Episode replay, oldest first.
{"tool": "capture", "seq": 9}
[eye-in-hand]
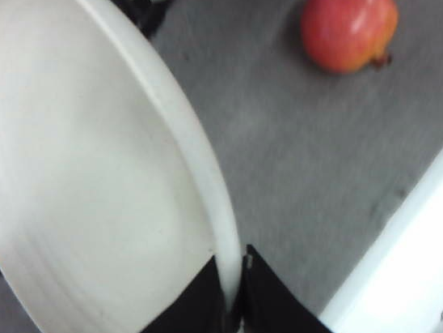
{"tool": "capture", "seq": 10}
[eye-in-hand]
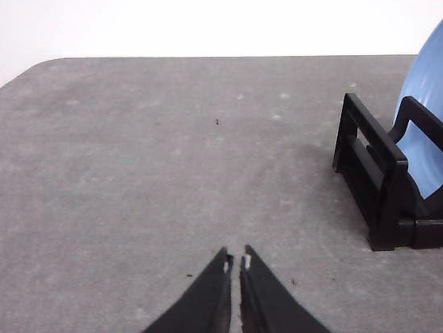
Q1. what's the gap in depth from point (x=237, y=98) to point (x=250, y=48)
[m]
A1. around 0.162 m

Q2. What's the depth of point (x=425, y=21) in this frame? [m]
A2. around 0.657 m

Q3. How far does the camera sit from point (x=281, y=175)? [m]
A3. around 0.365 m

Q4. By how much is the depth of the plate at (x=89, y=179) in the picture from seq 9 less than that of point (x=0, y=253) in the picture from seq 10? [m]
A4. 0.123 m

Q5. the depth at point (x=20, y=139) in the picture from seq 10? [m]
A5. around 0.447 m

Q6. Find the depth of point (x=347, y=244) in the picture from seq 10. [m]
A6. around 0.283 m

